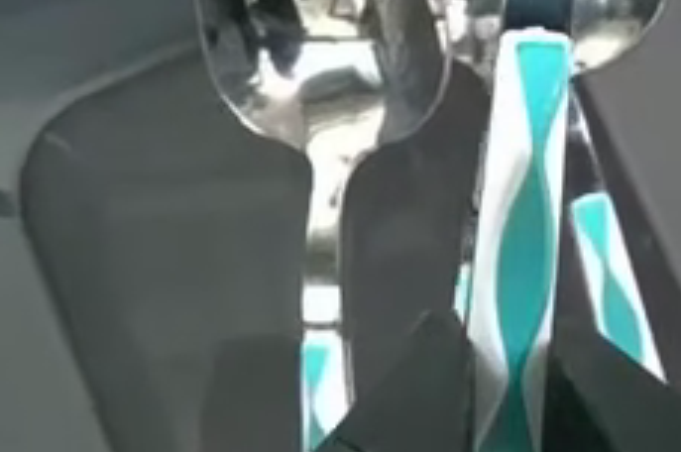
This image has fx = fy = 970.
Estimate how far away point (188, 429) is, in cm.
19.6
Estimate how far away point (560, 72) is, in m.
0.104
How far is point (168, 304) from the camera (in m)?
0.199
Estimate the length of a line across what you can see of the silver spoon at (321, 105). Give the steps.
Actual span ≈ 3.1 cm
Endpoints: (240, 117), (443, 88)
Apparent span = √((443 − 240)² + (117 − 88)²) = 205 px
